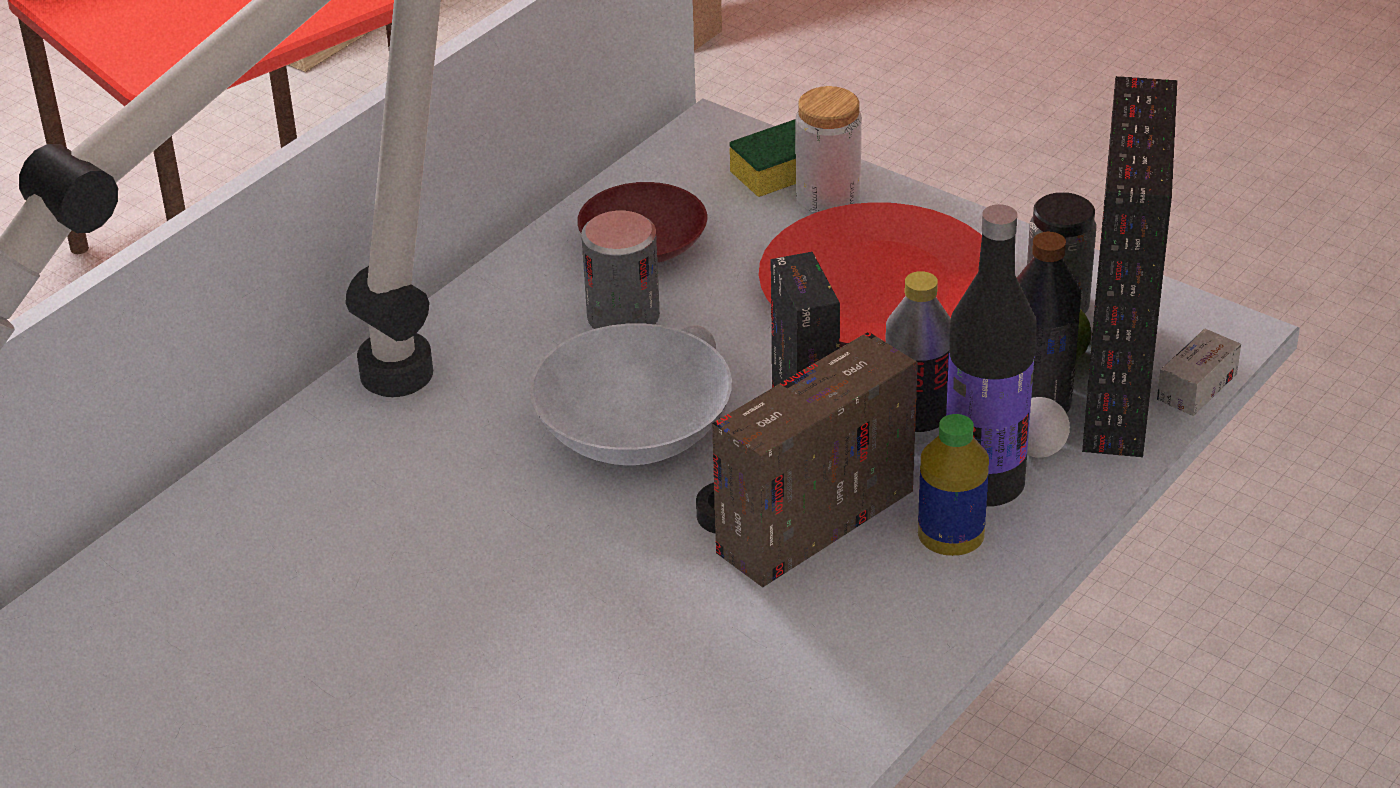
1. For this photo, is point 1278,169 or the jar located at 828,148 closer to the camera?
jar located at 828,148
2. is point 263,145 more distant from the lens than the box located at 1198,372
yes
3. Does point 752,85 appear deeper in the image than the can located at 620,269?
yes
4. In three-dimensional space, how far apart are the box located at 1198,372 and the jar located at 828,148 (meters)? Round it. Just the number.
0.5
5. Camera distance of point 569,444 (meters)? Round it. Just the number.
2.3
